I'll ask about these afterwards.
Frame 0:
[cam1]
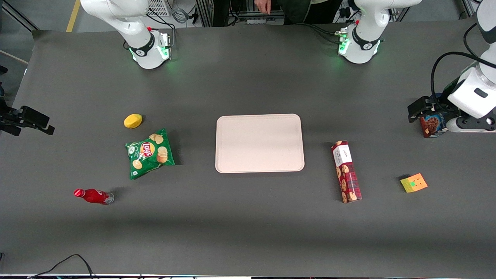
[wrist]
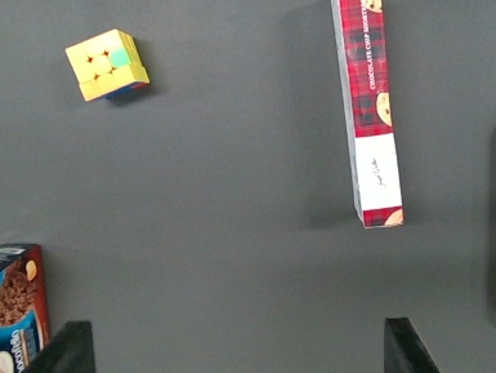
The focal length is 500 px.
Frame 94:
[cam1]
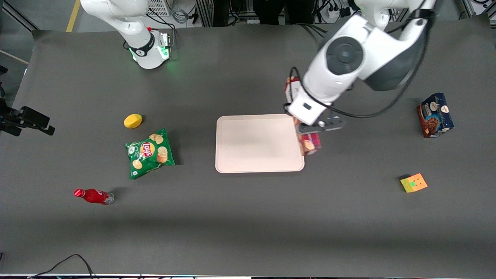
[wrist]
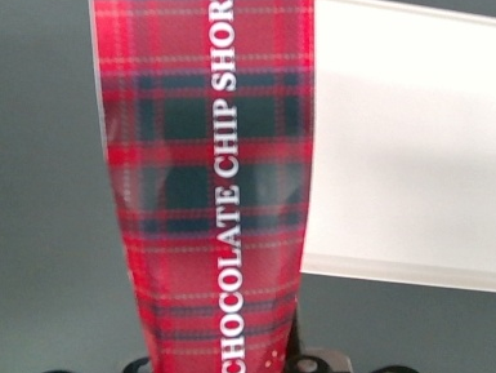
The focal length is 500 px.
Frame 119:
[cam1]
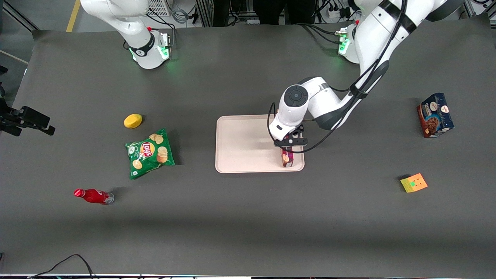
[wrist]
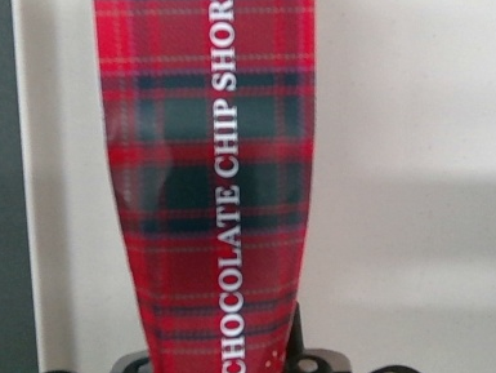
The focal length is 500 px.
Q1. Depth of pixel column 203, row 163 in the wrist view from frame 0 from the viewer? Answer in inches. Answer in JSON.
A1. {"value_in": 22.7}

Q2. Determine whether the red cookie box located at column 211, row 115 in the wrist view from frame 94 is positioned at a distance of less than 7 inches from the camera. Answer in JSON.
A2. {"value": true}

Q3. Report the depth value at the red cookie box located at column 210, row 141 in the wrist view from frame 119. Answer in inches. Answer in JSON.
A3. {"value_in": 3.4}

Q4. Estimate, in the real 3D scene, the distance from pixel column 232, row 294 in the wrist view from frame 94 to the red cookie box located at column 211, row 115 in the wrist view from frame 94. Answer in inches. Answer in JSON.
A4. {"value_in": 1.3}

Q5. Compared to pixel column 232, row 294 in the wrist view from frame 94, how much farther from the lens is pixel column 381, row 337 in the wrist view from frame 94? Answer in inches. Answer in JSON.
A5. {"value_in": 17.8}

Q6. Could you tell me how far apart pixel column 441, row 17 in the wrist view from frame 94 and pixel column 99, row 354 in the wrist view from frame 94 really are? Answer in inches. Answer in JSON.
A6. {"value_in": 19.0}

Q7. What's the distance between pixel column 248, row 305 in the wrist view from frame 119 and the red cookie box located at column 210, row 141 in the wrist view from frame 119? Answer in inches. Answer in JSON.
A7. {"value_in": 1.3}

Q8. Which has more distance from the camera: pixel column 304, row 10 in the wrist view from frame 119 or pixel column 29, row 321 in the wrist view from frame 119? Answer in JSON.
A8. {"value": "pixel column 29, row 321 in the wrist view from frame 119"}

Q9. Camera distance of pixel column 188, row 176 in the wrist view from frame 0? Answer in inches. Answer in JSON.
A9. {"value_in": 22.9}

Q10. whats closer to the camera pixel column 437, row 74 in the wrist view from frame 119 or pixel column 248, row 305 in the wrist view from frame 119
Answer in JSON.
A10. {"value": "pixel column 248, row 305 in the wrist view from frame 119"}

